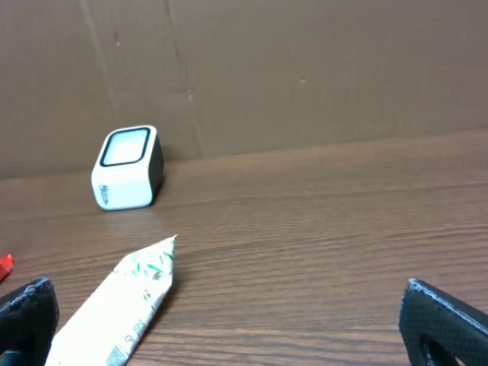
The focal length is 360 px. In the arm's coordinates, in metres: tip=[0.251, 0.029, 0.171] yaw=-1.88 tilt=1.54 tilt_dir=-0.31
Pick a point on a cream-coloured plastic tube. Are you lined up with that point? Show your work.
Cream-coloured plastic tube: pixel (96, 339)
Where the gripper would land if lowered vertically: below the picture
Error right in the picture ≈ -0.132 m
Error up in the picture ≈ 0.121 m
Picture right, in the arm's axes = (cos(yaw), sin(yaw)) = (cos(-1.88), sin(-1.88)) = (-0.304, -0.953)
Picture up, in the arm's axes = (-sin(yaw), cos(yaw)) = (0.953, -0.304)
Move = error right · picture right + error up · picture up = -0.132 · (-0.304, -0.953) + 0.121 · (0.953, -0.304) = (0.155, 0.089) m
Goal = tip + move = (0.251, 0.029) + (0.155, 0.089) = (0.406, 0.118) m
Length of the move = √(0.155² + 0.089²) = 0.179 m
Lined up (within 0.02 m)? 0.179 ≥ 0.02, so no
